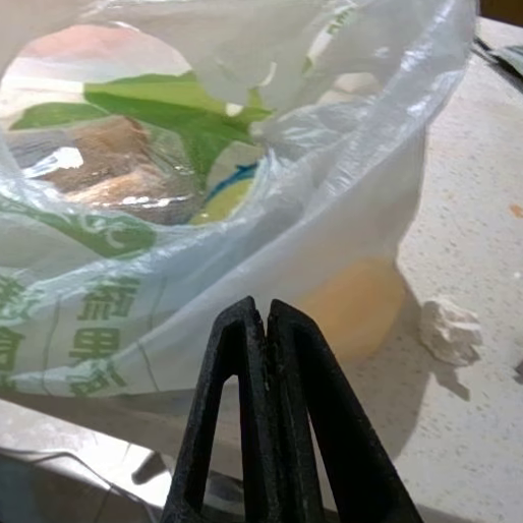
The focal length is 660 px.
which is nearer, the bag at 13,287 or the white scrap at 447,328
That would be the bag.
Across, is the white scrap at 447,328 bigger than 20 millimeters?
Yes
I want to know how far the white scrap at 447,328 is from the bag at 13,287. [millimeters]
I'd say 271 millimeters.
